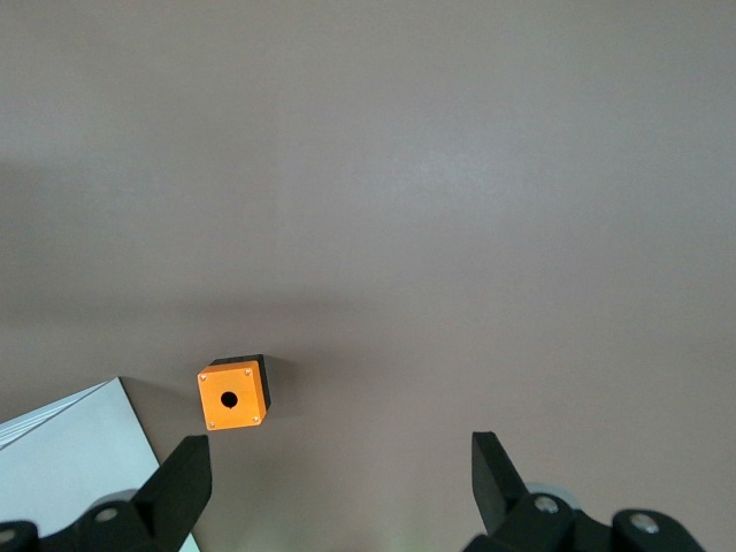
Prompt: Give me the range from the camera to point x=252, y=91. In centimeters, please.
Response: 58.6 cm.

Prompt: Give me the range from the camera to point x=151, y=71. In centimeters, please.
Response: 58.3 cm.

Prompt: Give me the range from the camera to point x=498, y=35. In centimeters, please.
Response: 57.5 cm.

